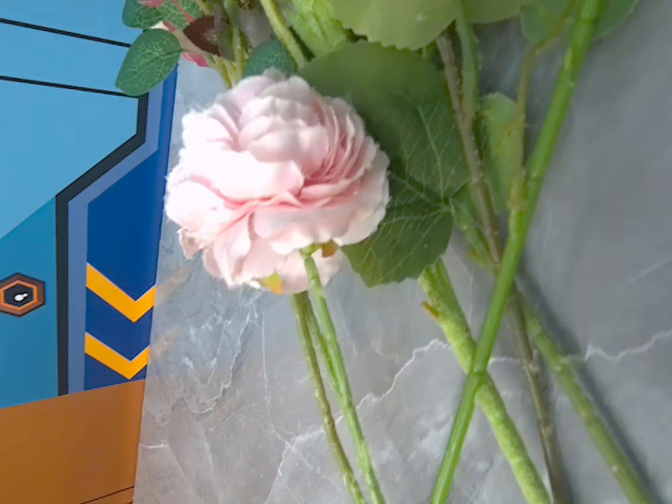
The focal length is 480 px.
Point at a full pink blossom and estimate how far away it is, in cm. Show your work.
Pixel: (277, 182)
Opposite edges: (215, 101), (312, 244)
Size in pixels = sqrt((312 - 215)**2 + (244 - 101)**2) = 173 px
Actual size ~ 4.8 cm
Depth = focal length * actual size / size in pixels = 480 * 4.8 / 173 = 13.3 cm
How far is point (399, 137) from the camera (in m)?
0.15
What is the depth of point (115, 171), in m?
0.44
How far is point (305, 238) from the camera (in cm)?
14.2
